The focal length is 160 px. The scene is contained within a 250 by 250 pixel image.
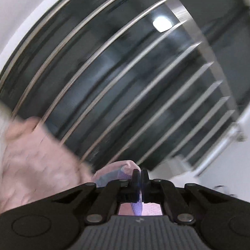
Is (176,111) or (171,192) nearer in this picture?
(171,192)

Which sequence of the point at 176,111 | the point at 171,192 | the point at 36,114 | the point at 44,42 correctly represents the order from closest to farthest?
the point at 171,192 < the point at 44,42 < the point at 36,114 < the point at 176,111

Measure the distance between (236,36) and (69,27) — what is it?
1090 millimetres

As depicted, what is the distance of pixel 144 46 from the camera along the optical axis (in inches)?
25.98

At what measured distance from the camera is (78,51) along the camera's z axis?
0.600 m

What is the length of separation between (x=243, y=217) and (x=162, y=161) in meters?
0.861

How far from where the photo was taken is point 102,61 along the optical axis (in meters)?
0.647

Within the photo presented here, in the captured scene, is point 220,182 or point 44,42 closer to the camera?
point 44,42

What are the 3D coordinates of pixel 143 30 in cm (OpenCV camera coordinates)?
(7.2, -44.0, 62.5)

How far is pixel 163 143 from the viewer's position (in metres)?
0.874

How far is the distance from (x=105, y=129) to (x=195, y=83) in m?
0.546

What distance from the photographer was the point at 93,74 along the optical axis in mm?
660

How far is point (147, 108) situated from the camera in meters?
0.811

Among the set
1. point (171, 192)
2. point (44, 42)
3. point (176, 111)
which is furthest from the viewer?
point (176, 111)

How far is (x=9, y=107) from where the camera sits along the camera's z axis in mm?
590

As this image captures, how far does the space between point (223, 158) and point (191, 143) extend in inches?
15.38

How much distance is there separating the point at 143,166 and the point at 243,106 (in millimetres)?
1001

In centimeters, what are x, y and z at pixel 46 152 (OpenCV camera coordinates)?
(-34.9, 11.3, 62.0)

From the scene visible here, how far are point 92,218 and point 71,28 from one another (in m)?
0.713

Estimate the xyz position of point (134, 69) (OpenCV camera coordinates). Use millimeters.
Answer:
(42, -261, 703)

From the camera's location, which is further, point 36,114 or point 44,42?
point 36,114

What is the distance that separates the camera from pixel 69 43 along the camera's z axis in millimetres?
573

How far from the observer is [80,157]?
765mm
